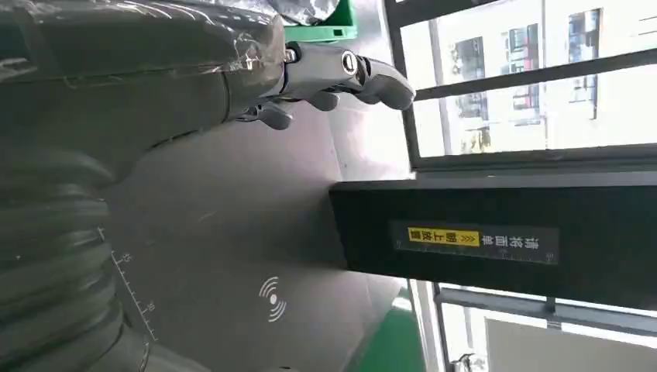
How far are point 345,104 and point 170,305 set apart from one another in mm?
416

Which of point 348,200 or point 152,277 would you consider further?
point 348,200

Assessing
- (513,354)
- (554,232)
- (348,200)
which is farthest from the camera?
(513,354)

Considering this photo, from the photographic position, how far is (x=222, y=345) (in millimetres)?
330

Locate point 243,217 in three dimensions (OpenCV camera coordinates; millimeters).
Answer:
(-99, 33, 365)

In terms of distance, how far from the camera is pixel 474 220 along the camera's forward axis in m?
0.394

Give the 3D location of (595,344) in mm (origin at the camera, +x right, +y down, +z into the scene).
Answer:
(1731, 1040, 2166)

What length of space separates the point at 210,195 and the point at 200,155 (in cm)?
4.0

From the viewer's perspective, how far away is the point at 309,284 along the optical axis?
46.2 cm

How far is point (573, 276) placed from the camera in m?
0.356

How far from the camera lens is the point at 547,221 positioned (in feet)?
1.149

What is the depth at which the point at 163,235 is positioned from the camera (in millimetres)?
281

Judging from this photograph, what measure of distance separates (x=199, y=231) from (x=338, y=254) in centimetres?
26.5

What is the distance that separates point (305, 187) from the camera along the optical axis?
0.461 metres

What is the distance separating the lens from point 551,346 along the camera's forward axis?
2.317 m

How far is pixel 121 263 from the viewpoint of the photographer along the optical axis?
24.8 centimetres

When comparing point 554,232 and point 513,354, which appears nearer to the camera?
point 554,232

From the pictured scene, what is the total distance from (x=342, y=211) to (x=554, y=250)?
0.269m

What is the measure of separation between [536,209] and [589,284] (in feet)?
0.320

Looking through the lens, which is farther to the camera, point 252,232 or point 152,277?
point 252,232

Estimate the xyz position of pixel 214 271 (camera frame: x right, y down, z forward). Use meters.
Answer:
(-0.117, 0.083, 0.326)

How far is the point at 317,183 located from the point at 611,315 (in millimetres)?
2812

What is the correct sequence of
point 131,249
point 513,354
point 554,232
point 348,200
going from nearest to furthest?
point 131,249 → point 554,232 → point 348,200 → point 513,354
